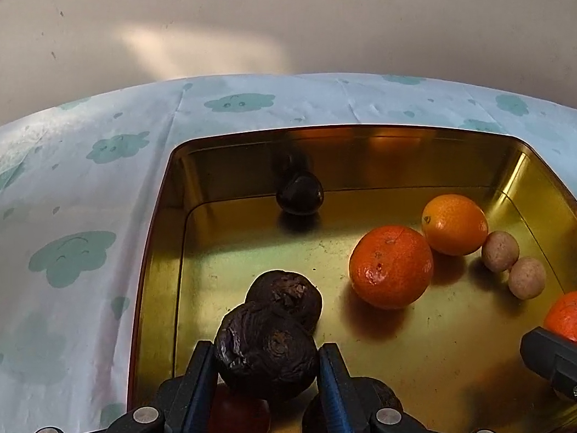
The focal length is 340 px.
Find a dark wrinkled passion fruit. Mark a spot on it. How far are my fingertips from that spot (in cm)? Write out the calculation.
Where the fingertips would meet: at (265, 351), depth ≈ 13.1 cm
Dark wrinkled passion fruit: at (268, 358), depth ≈ 10.6 cm
Ahead = object depth - fingertip depth = 10.6 - 13.1 = -2.5 cm
Right of the fingertips ≈ 0.1 cm
Down from the fingertips ≈ -0.4 cm
Total distance = √(ahead² + right² + down²) = √((-2.5)² + 0.1² + (-0.4)²) = 2.5 cm
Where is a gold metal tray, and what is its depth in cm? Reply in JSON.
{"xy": [448, 353], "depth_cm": 14.3}
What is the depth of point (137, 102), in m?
0.33
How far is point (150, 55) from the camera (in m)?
0.42
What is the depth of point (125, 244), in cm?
19.9
